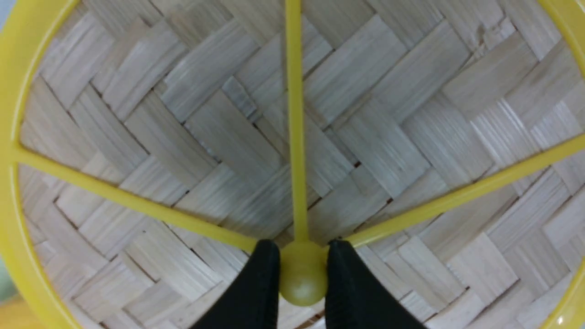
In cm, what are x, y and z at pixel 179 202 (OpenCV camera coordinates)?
(-3.5, 1.0, 12.8)

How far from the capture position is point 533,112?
119 mm

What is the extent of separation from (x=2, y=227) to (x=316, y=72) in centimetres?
11.1

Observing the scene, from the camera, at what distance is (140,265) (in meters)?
0.137

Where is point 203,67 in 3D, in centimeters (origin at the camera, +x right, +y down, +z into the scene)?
(-2.6, -2.9, 11.8)

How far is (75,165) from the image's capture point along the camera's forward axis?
127mm

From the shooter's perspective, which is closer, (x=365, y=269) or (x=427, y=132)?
(x=365, y=269)

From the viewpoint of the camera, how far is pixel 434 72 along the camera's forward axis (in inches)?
4.60

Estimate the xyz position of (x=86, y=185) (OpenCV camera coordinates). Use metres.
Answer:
(-0.064, 0.005, 0.128)

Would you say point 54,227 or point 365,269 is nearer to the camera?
point 365,269

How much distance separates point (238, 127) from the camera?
0.122m

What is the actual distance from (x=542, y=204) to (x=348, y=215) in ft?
0.203

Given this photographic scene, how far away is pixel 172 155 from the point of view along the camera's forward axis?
0.124 m

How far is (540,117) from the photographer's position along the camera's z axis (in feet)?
0.391

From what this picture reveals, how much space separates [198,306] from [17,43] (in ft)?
0.310

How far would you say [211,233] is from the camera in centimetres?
12.9

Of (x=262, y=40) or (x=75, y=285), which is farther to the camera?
(x=75, y=285)

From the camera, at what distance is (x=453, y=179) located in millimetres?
125

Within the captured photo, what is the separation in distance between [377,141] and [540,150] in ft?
0.160

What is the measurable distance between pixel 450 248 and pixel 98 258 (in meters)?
0.115

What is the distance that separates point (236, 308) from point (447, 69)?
0.085 meters
